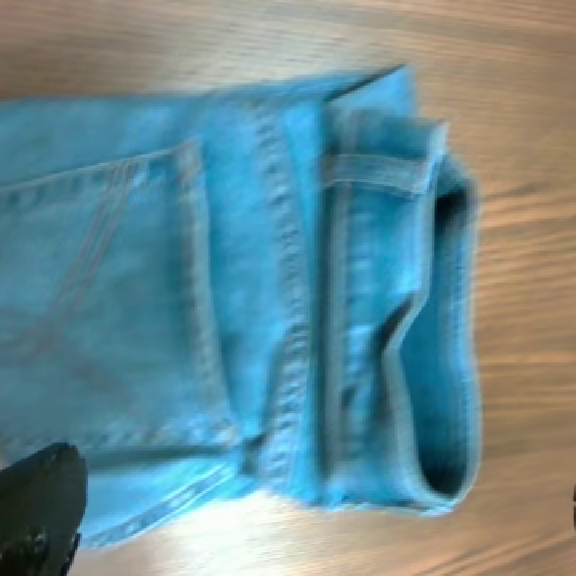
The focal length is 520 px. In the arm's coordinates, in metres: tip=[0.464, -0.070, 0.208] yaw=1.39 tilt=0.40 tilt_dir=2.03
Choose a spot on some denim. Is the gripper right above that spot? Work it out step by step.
Denim: pixel (199, 247)
Where the gripper would land: (227, 297)
Offset right in the picture ≈ -0.010 m
Offset up in the picture ≈ 0.023 m
Picture right, in the arm's axes = (cos(yaw), sin(yaw)) = (cos(1.39), sin(1.39)) = (0.180, 0.984)
Picture up, in the arm's axes = (-sin(yaw), cos(yaw)) = (-0.984, 0.180)
Move = offset right × picture right + offset up × picture up = -0.010 × (0.180, 0.984) + 0.023 × (-0.984, 0.180) = (-0.024, -0.006) m
New position = tip + move = (0.464, -0.070) + (-0.024, -0.006) = (0.440, -0.076) m
Distance to move = √((-0.024)² + (-0.006)²) = 0.025 m
Lined up (within 0.02 m)? 0.025 ≥ 0.02, so no
